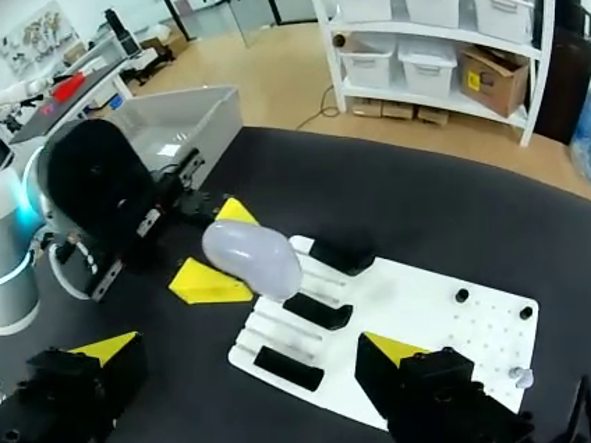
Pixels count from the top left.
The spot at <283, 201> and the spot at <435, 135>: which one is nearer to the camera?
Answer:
spot at <283, 201>
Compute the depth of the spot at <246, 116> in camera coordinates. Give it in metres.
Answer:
1.91
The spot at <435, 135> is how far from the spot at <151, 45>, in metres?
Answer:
3.57
